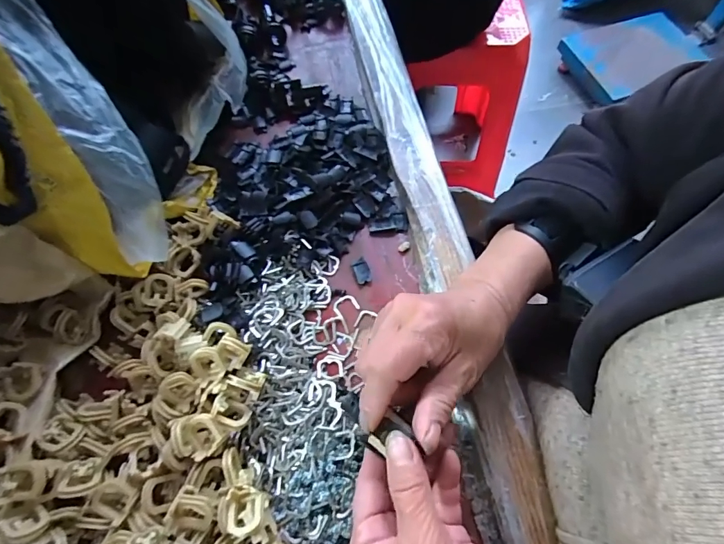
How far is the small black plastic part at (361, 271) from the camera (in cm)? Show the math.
Endpoints: (357, 260), (367, 284)
True size ~ 2.2 cm
Apparent size = sqrt((367 - 357)**2 + (284 - 260)**2) = 26 px
Focal length ~ 410 px
Distance = focal length * true size / apparent size = 410 * 2.2 / 26 = 34.7 cm
